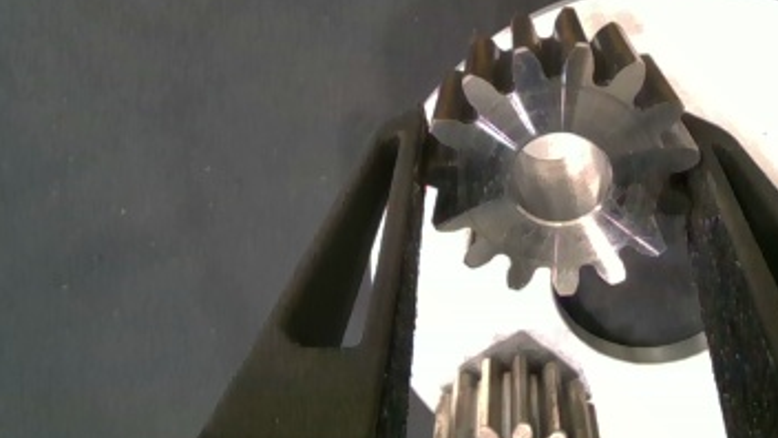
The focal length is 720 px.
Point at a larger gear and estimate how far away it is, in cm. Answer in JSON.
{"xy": [571, 147], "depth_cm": 10.6}
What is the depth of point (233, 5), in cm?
15.8
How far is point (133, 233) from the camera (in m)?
0.177
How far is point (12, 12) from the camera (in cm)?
15.9
